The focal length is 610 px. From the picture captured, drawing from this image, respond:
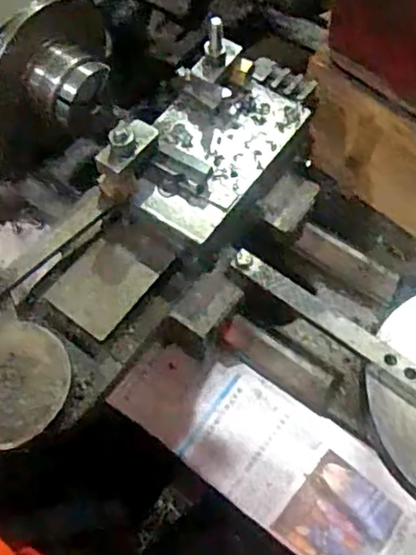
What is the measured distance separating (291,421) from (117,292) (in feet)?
0.707

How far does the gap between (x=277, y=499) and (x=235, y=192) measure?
0.958 ft

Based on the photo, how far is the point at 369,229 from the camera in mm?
751

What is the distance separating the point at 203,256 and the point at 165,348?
0.124 meters

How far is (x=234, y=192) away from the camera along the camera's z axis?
52.9 centimetres

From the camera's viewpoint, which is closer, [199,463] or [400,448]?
[400,448]

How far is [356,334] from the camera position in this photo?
518 millimetres

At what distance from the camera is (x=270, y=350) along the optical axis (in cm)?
54.9

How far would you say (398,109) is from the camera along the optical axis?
637 millimetres

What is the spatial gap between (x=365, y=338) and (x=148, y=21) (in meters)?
0.505

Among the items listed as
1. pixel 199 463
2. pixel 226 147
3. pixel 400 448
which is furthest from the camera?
pixel 199 463

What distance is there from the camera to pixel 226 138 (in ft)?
1.831

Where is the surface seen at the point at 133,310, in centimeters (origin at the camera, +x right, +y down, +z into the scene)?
(-6.3, 2.7, 52.3)

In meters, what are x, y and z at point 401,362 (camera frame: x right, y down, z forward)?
(0.152, 0.065, 0.505)

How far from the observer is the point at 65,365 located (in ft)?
1.589

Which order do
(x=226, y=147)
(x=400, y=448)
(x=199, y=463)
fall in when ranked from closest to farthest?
(x=400, y=448) → (x=226, y=147) → (x=199, y=463)

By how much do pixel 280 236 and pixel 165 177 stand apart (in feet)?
0.447

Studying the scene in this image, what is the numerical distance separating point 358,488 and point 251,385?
12.9 centimetres

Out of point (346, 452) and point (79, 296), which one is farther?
point (346, 452)

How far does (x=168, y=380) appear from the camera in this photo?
638 mm

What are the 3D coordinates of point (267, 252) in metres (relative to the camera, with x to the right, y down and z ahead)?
(0.058, -0.025, 0.614)

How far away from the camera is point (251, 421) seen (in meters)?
0.617

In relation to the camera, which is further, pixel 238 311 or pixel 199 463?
pixel 199 463
